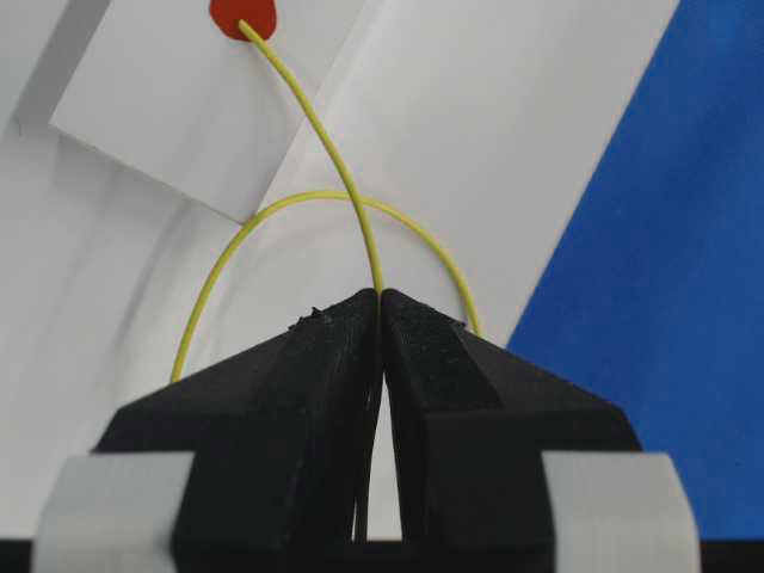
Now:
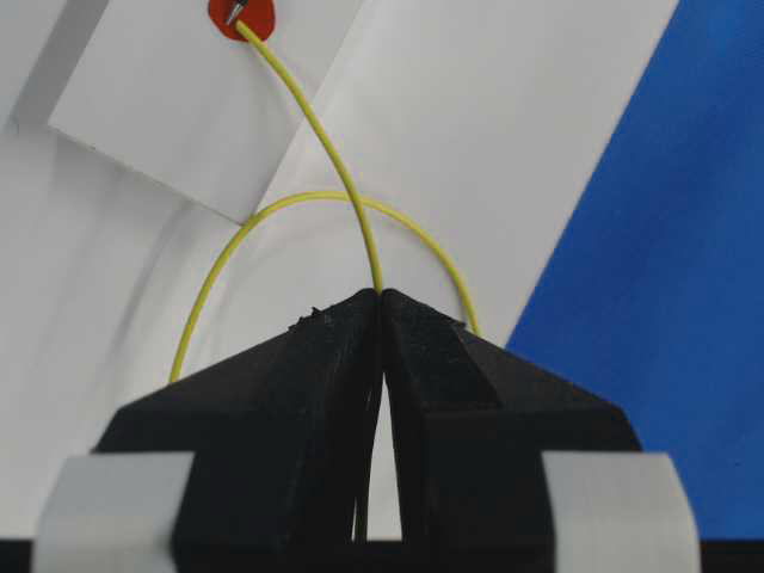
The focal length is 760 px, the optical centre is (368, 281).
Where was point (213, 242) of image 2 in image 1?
[213, 242]
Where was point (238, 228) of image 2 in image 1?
[239, 228]
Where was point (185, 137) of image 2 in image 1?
[186, 137]
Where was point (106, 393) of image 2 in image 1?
[106, 393]
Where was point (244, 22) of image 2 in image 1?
[246, 21]
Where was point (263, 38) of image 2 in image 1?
[265, 38]
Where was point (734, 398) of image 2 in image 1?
[734, 398]
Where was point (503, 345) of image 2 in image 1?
[503, 345]
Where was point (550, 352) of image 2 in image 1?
[551, 353]
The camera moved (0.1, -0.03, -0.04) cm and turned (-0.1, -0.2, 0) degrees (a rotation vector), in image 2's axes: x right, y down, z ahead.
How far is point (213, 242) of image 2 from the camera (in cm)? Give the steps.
Same point in image 1: (213, 242)
Lens distortion: small
With the camera's turn undone = (213, 242) rotated by (0.1, 0.2, 0) degrees = (216, 241)
Shift in x = 216 - 213 = 3 px, too small to triangulate
Depth ≈ 21.0 cm
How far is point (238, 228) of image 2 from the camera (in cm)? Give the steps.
Same point in image 1: (239, 228)
Lens distortion: small
With the camera's turn undone = (239, 228) rotated by (0.1, 0.2, 0) degrees = (242, 227)
Shift in x = 242 - 238 = 4 px, too small to triangulate
Depth ≈ 21.1 cm
